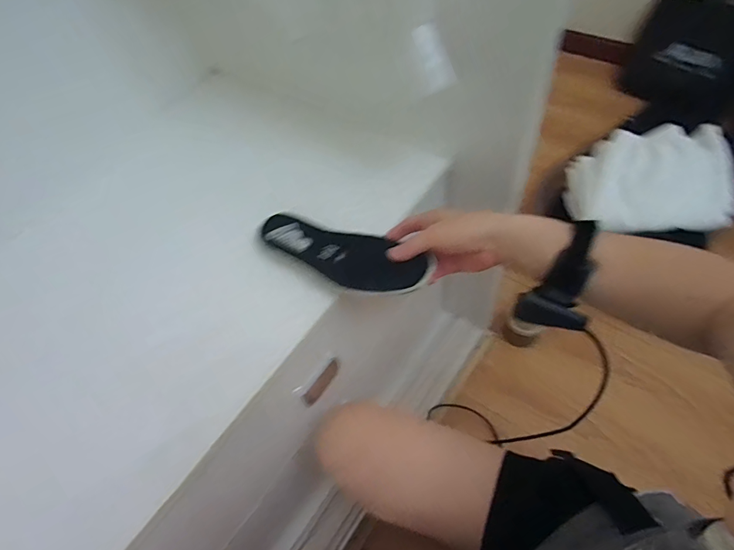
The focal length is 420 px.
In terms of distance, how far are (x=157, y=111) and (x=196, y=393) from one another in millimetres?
376

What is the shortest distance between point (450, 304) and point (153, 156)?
0.611m

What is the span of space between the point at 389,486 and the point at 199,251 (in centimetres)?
39.8

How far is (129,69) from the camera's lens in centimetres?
57.5

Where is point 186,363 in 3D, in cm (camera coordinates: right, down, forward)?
(-22.8, 11.4, 53.8)

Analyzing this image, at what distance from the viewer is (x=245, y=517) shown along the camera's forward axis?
0.558 m

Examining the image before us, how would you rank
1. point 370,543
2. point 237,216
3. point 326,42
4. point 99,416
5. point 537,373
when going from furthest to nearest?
point 537,373 > point 370,543 > point 237,216 > point 326,42 > point 99,416

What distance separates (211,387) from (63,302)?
0.617ft

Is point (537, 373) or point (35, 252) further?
point (537, 373)

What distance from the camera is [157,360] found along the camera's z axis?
1.705 ft

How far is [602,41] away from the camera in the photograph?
1504mm

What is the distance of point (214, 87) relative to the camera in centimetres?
60.6

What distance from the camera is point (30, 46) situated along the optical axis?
52.4 centimetres

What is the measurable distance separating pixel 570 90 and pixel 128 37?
143.4 cm

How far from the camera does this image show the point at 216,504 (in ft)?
1.697

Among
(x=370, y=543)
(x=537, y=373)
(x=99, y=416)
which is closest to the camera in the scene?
(x=99, y=416)

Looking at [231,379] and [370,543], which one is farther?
[370,543]

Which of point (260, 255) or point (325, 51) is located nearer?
point (325, 51)

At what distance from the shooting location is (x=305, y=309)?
623 mm

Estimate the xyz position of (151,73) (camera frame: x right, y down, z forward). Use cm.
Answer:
(-28.2, -26.3, 58.5)

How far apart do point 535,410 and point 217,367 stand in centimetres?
70.7

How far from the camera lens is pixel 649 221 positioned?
921 millimetres

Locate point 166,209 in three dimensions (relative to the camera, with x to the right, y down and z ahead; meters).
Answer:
(-0.268, -0.087, 0.585)
